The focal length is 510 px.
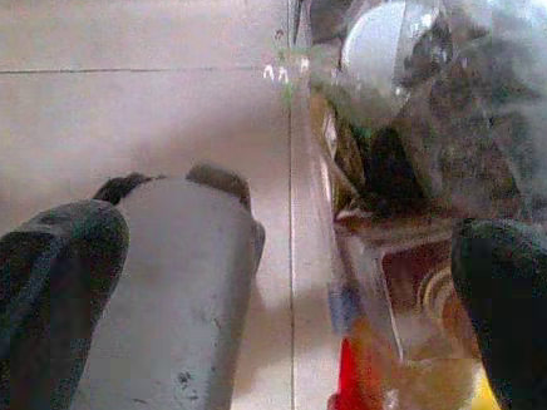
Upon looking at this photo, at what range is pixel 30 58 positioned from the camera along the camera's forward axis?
563mm

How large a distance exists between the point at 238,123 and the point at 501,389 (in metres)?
0.518

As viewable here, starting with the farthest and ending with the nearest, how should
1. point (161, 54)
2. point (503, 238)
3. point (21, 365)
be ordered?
point (161, 54) > point (503, 238) > point (21, 365)

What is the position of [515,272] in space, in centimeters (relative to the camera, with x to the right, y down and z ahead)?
(3.8, 1.1, 8.2)

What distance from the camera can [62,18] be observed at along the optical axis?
559mm

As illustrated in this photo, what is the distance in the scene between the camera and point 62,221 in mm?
81

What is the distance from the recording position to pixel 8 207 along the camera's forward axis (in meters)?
0.581

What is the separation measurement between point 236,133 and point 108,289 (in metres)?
0.495

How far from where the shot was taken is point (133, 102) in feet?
1.888

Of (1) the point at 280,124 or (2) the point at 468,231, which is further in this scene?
(1) the point at 280,124

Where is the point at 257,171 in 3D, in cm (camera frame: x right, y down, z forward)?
(-1.9, -4.0, 59.1)

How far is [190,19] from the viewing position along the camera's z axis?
564 mm

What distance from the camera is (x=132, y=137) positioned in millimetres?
581

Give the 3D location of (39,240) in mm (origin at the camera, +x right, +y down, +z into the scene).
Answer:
(-35, 5, 74)

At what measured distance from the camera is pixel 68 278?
0.246 ft

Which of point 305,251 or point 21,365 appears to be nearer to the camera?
point 21,365

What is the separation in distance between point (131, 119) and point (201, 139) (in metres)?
0.084

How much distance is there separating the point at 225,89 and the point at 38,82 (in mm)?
215

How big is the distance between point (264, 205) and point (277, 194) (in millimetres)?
20

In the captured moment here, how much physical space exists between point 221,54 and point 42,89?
0.690 feet

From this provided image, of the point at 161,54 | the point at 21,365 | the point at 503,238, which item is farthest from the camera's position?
the point at 161,54

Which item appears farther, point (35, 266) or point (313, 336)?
point (313, 336)

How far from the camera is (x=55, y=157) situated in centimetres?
57.8
